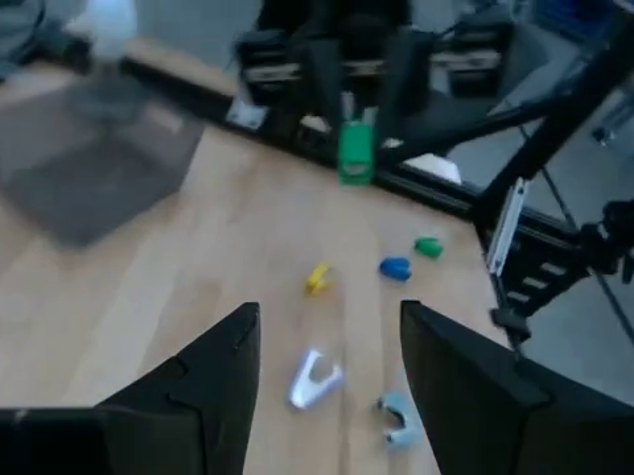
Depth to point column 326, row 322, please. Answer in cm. roughly 46.9cm
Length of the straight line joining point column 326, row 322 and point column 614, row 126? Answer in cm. roughly 491.8cm
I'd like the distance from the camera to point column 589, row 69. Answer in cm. roughly 56.4cm
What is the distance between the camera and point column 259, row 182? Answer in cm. roughly 58.9cm
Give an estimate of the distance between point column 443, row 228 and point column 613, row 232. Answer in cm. roughly 31.2cm
